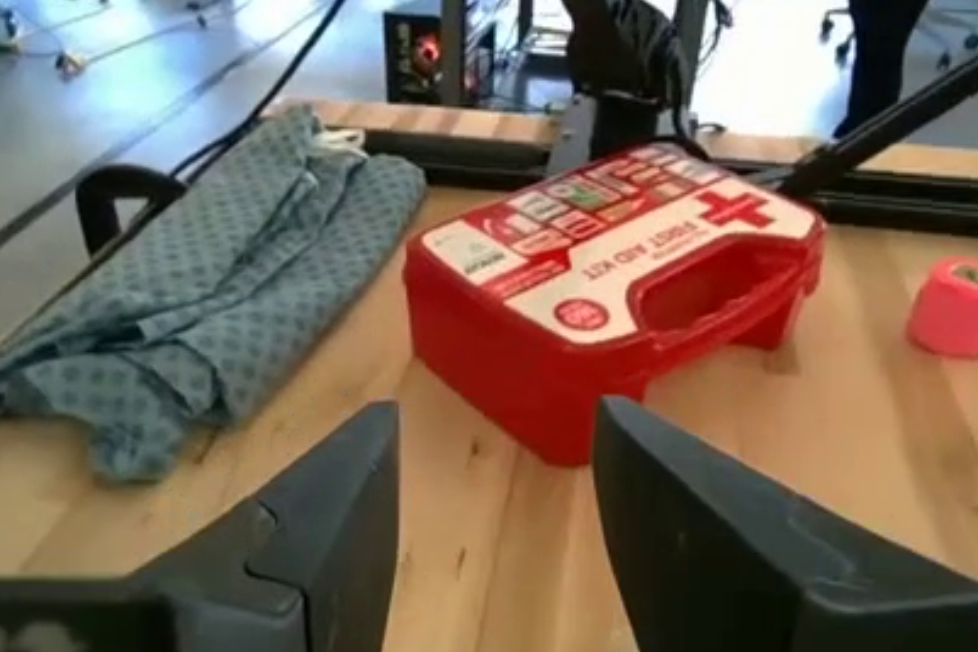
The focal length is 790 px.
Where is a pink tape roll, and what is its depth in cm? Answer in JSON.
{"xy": [964, 302], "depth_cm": 49.9}
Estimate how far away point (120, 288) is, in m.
0.51
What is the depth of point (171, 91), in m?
3.41
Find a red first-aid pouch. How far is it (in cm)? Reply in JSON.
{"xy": [645, 263], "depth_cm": 46.0}
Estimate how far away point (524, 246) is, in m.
0.48
